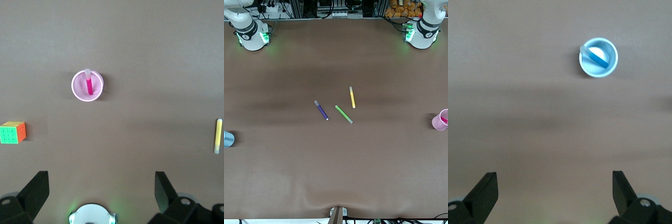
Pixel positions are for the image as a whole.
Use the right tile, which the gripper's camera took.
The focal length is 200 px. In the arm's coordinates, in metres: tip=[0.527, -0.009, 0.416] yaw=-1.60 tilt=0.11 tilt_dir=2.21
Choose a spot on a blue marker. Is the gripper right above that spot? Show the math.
Blue marker: at (596, 57)
Going straight down, the gripper lands at: (575, 97)
Error right in the picture ~ 0.057 m
Error up in the picture ~ 0.113 m
Picture right, in the arm's axes = (cos(yaw), sin(yaw)) = (cos(-1.60), sin(-1.60)) = (-0.029, -1.000)
Picture up, in the arm's axes = (-sin(yaw), cos(yaw)) = (1.000, -0.029)
Move = error right * picture right + error up * picture up = 0.057 * (-0.029, -1.000) + 0.113 * (1.000, -0.029) = (0.111, -0.060) m
New position = tip + move = (0.527, -0.009) + (0.111, -0.060) = (0.638, -0.069) m
Length of the move = sqrt(0.111**2 + (-0.060)**2) = 0.126 m
Lined up (within 0.02 m)? 0.126 >= 0.02, so no
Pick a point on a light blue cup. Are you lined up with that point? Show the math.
Light blue cup: at (612, 64)
Going straight down, the gripper lands at: (575, 97)
Error right in the picture ~ 0.092 m
Error up in the picture ~ 0.092 m
Picture right, in the arm's axes = (cos(yaw), sin(yaw)) = (cos(-1.60), sin(-1.60)) = (-0.029, -1.000)
Picture up, in the arm's axes = (-sin(yaw), cos(yaw)) = (1.000, -0.029)
Move = error right * picture right + error up * picture up = 0.092 * (-0.029, -1.000) + 0.092 * (1.000, -0.029) = (0.089, -0.095) m
New position = tip + move = (0.527, -0.009) + (0.089, -0.095) = (0.616, -0.104) m
Length of the move = sqrt(0.089**2 + (-0.095)**2) = 0.130 m
Lined up (within 0.02 m)? 0.130 >= 0.02, so no
